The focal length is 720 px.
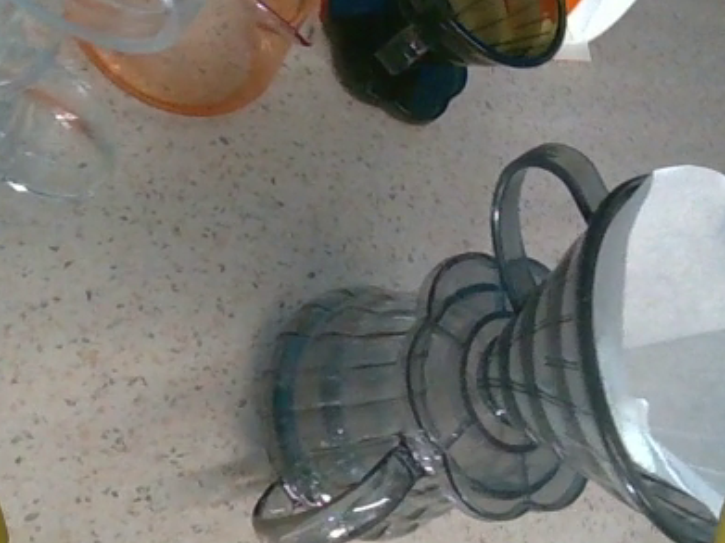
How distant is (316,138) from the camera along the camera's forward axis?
363mm

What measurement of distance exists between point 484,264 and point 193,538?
0.504 ft

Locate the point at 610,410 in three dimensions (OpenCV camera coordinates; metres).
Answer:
(0.057, 0.032, 0.168)

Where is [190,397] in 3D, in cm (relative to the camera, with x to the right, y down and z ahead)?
(-7.0, 5.1, 29.2)

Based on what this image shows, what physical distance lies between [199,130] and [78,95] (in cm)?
5.4

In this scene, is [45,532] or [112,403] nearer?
[45,532]

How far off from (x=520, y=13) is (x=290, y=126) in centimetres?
13.9

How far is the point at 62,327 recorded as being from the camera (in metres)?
0.27

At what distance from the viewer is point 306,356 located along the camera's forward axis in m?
0.29

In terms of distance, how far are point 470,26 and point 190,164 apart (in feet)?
0.59

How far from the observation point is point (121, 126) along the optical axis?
0.30 meters

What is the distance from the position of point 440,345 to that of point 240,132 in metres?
0.15

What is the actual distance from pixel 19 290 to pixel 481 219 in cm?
25.3

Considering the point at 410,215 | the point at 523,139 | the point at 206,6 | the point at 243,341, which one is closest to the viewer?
the point at 243,341

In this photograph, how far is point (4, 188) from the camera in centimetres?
26.9

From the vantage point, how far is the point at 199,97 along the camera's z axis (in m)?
0.33

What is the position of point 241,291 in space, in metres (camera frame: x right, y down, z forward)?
(-0.053, 0.009, 0.318)

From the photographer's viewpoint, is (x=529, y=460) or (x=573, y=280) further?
(x=529, y=460)

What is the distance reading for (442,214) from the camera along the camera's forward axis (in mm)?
402

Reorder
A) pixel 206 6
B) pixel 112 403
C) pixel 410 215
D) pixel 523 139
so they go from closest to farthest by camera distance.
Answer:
pixel 112 403 < pixel 206 6 < pixel 410 215 < pixel 523 139

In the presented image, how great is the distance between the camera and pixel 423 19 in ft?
1.07

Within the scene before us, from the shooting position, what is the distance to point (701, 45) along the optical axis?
0.65 metres

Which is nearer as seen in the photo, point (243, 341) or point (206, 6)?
point (243, 341)
